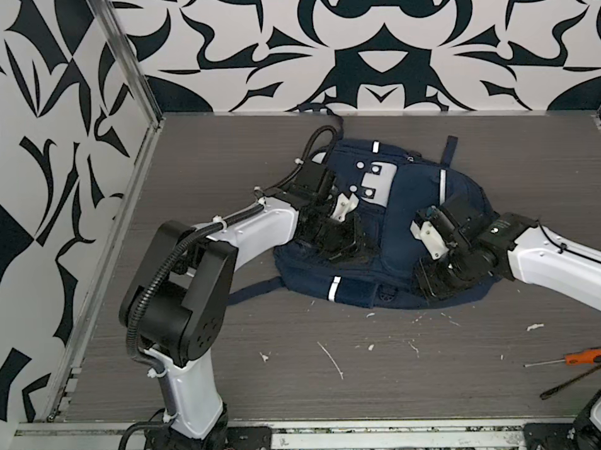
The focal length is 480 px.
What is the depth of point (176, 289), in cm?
51.5
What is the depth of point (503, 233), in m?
0.631
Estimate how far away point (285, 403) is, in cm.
81.5
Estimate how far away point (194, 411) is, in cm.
60.5
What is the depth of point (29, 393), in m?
0.812
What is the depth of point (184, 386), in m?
0.560
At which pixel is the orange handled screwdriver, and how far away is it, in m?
(576, 359), 0.836 m
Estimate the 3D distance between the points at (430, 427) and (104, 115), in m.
0.921
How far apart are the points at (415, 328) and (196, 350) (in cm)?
48.4
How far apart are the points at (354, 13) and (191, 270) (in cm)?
73.1
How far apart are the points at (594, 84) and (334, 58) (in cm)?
66.4
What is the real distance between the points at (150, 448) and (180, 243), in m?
0.431
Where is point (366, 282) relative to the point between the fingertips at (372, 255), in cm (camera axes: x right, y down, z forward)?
-1.2, 5.0, -1.3
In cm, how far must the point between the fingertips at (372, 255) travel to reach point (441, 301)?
15.3
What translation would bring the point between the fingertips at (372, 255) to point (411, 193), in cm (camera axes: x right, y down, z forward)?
8.2, -11.4, 6.6
